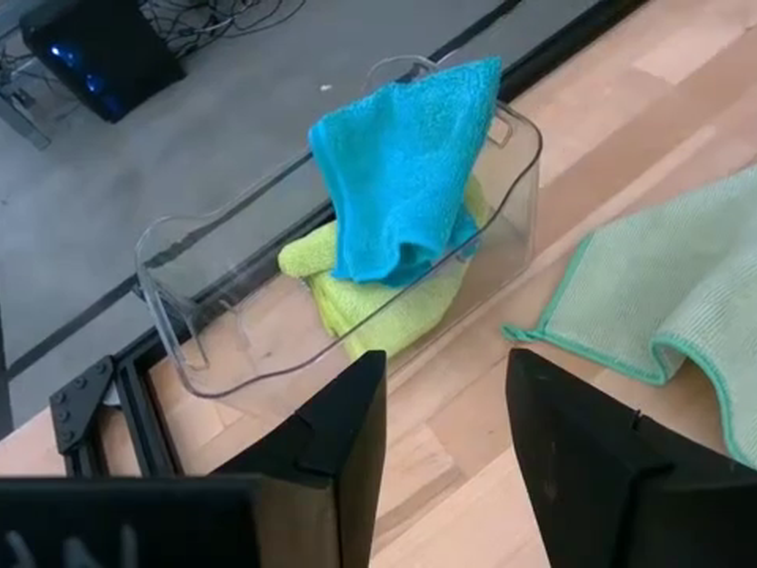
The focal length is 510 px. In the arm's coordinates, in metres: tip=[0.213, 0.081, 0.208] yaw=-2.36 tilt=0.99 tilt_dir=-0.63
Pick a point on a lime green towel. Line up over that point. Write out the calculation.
Lime green towel: pixel (732, 278)
Where the gripper would land: (506, 545)
Gap right in the image ≈ 0.148 m
Gap up in the image ≈ 0.125 m
Image right, in the arm's axes = (cos(yaw), sin(yaw)) = (cos(-2.36), sin(-2.36)) = (-0.710, -0.704)
Image up, in the arm's axes = (-sin(yaw), cos(yaw)) = (0.704, -0.710)
Move = gap right × image right + gap up × image up = 0.148 × (-0.710, -0.704) + 0.125 × (0.704, -0.710) = (-0.017, -0.193) m
New position = tip + move = (0.213, 0.081) + (-0.017, -0.193) = (0.196, -0.112) m
Length of the move = √((-0.017)² + (-0.193)²) = 0.194 m
Lined up to begin with (within 0.02 m)? 0.194 ≥ 0.02, so no
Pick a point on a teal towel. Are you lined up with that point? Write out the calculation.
Teal towel: pixel (396, 144)
Where the gripper would land: (506, 545)
Gap right in the image ≈ -0.037 m
Gap up in the image ≈ 0.235 m
Image right, in the arm's axes = (cos(yaw), sin(yaw)) = (cos(-2.36), sin(-2.36)) = (-0.710, -0.704)
Image up, in the arm's axes = (-sin(yaw), cos(yaw)) = (0.704, -0.710)
Move = gap right × image right + gap up × image up = -0.037 × (-0.710, -0.704) + 0.235 × (0.704, -0.710) = (0.192, -0.141) m
New position = tip + move = (0.213, 0.081) + (0.192, -0.141) = (0.405, -0.060) m
Length of the move = √(0.192² + (-0.141)²) = 0.238 m
Lined up (within 0.02 m)? 0.238 ≥ 0.02, so no
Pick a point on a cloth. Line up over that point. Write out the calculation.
Cloth: pixel (347, 300)
Where the gripper would land: (506, 545)
Gap right in the image ≈ -0.093 m
Gap up in the image ≈ 0.164 m
Image right, in the arm's axes = (cos(yaw), sin(yaw)) = (cos(-2.36), sin(-2.36)) = (-0.710, -0.704)
Image up, in the arm's axes = (-sin(yaw), cos(yaw)) = (0.704, -0.710)
Move = gap right × image right + gap up × image up = -0.093 × (-0.710, -0.704) + 0.164 × (0.704, -0.710) = (0.181, -0.051) m
New position = tip + move = (0.213, 0.081) + (0.181, -0.051) = (0.394, 0.030) m
Length of the move = √(0.181² + (-0.051)²) = 0.188 m
Lined up to begin with (within 0.02 m)? 0.188 ≥ 0.02, so no
